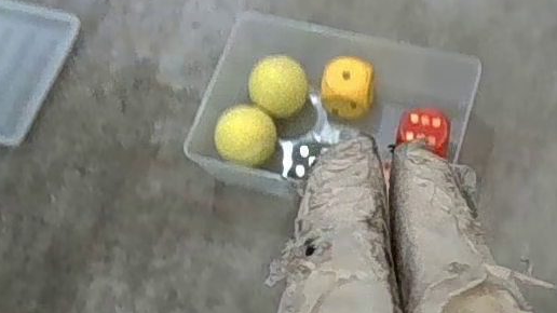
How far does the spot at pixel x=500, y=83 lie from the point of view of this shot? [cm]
Approximately 76.1 centimetres.
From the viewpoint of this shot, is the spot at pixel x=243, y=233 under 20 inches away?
No.
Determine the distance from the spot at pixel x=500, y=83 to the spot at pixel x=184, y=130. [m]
Approximately 0.359 metres.
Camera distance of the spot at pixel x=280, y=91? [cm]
Approximately 73.7 centimetres.
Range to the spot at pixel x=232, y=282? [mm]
Approximately 713 millimetres.
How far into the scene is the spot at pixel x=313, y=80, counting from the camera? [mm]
Approximately 774 millimetres.
